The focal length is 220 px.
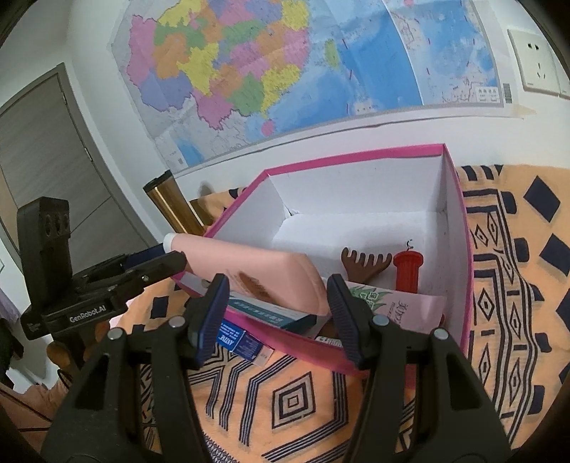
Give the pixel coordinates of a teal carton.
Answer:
(270, 313)

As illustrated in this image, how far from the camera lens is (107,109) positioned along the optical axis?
2.376 feet

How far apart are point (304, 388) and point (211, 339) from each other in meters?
0.16

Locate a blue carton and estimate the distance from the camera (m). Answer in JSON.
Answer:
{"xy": [238, 342], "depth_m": 0.186}

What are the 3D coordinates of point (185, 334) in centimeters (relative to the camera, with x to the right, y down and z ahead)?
(-3.4, 4.2, 7.0)

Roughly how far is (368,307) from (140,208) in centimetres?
153.0

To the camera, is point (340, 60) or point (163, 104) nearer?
point (340, 60)

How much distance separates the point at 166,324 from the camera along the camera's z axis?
0.233ft

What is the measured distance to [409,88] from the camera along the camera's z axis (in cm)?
21.2

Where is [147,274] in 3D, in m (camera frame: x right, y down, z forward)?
(-0.100, 0.039, 0.146)

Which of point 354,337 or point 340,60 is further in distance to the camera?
point 340,60

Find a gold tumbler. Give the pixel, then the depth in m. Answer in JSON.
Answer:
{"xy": [175, 203], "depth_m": 0.486}

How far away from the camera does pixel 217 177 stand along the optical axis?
1.930ft

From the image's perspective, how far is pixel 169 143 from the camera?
61.0cm

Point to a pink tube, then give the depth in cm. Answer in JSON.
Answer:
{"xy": [257, 263], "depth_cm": 12.8}

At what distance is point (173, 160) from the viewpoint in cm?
66.1

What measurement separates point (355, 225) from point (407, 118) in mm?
181

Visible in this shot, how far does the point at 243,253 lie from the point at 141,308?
0.42 meters

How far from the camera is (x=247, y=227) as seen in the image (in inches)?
13.67

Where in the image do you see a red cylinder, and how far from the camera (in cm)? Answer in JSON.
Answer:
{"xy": [408, 270], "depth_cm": 19.4}

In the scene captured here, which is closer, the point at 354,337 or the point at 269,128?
the point at 354,337

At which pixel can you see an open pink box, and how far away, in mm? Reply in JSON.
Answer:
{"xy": [356, 154], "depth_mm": 270}

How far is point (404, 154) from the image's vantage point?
0.23 meters
